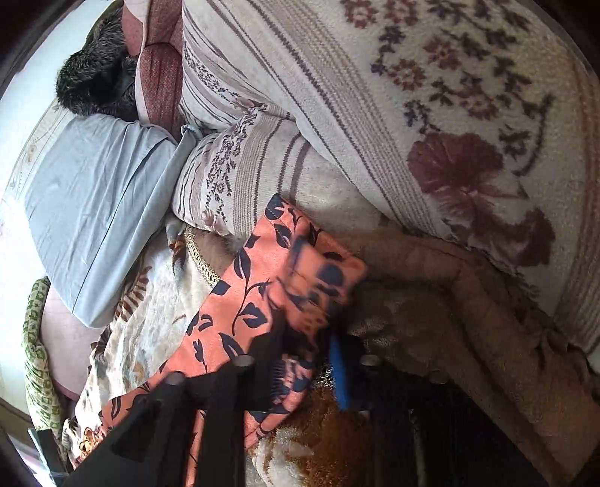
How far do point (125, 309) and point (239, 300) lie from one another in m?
0.29

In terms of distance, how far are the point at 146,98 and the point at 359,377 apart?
0.54 metres

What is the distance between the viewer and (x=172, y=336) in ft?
0.72

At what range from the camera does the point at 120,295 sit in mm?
298

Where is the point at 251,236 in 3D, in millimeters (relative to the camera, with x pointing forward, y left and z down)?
(169, 39, -15)

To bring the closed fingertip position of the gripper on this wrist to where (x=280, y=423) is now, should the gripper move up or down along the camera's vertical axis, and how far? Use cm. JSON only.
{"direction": "down", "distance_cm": 5.6}

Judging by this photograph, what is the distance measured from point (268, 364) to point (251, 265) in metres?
0.09

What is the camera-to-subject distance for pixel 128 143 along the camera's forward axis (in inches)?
10.81

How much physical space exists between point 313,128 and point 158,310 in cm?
29.1

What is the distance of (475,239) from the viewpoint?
0.08 metres

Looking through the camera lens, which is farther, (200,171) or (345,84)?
(200,171)

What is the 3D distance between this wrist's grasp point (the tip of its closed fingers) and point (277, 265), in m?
0.04

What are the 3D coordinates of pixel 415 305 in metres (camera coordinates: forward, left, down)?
(0.101, -0.054, 0.024)

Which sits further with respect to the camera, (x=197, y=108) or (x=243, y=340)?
(x=197, y=108)

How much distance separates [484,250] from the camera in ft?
0.26

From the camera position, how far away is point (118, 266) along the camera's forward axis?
0.875ft

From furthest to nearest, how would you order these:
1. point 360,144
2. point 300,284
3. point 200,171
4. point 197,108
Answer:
point 197,108 → point 200,171 → point 300,284 → point 360,144

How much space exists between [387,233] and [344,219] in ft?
0.09

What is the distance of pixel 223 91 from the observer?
0.665 feet

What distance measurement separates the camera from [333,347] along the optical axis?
8.9 cm

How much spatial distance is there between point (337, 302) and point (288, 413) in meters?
0.06

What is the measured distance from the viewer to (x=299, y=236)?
12.4 cm

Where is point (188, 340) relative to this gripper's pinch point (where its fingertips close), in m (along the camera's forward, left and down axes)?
(0.052, 0.106, 0.041)

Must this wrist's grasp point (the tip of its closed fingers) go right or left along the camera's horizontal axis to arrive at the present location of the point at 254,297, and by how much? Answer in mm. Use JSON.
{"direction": "left", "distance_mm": 34}

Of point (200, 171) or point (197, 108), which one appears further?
point (197, 108)

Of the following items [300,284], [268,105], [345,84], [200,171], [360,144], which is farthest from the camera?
[200,171]

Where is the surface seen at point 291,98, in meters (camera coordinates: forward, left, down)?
(0.094, 0.006, -0.077)
